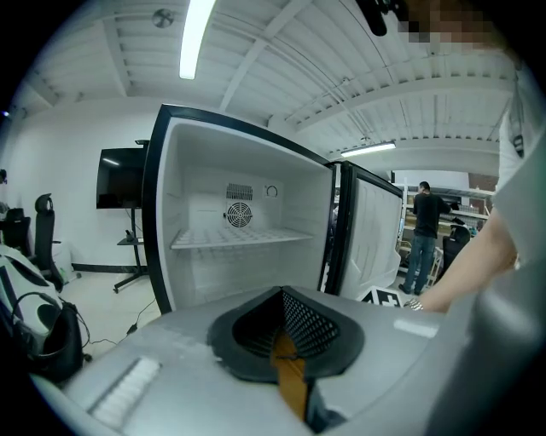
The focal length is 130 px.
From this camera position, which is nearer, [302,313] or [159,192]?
[302,313]

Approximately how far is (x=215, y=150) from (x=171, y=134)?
10.7 centimetres

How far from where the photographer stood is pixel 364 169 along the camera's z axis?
1.071 ft

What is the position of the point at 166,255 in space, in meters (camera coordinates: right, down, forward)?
(-0.171, 0.053, 0.159)

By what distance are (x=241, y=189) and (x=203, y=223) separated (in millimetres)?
164

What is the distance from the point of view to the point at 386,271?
1.576 feet

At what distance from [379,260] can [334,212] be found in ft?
1.058

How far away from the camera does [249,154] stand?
0.261 metres

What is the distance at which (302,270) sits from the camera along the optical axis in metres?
0.418

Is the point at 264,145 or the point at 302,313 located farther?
the point at 264,145

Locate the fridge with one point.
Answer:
(240, 231)

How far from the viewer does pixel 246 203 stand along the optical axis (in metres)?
0.426

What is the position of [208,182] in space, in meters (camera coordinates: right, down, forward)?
(-0.206, -0.117, 0.349)

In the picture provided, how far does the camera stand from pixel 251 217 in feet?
1.437

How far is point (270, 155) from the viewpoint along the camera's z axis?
261 millimetres

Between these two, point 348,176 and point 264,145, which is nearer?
point 264,145

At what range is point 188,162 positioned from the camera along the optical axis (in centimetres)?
28.3

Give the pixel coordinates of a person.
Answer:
(422, 234)

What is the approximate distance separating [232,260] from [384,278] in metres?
0.599
